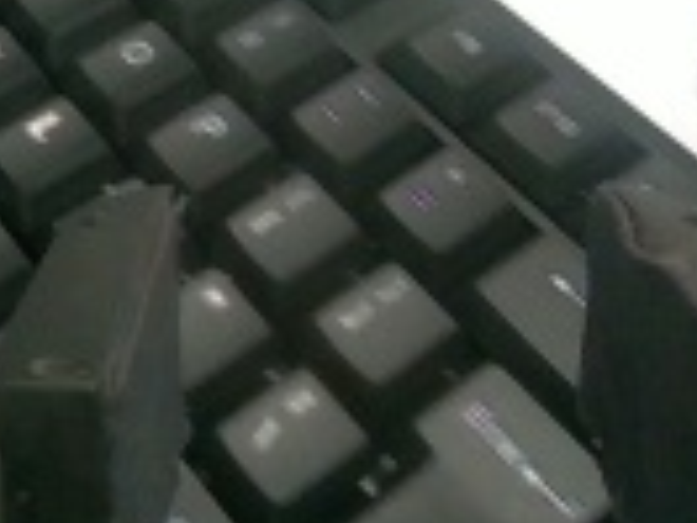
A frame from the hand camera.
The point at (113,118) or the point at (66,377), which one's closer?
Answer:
The point at (66,377)
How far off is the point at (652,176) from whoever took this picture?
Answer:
About 16.1 centimetres
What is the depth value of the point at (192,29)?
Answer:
About 17.6 centimetres
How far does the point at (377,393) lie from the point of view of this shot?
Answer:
About 14.2 centimetres
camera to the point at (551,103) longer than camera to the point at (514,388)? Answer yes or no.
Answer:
Yes
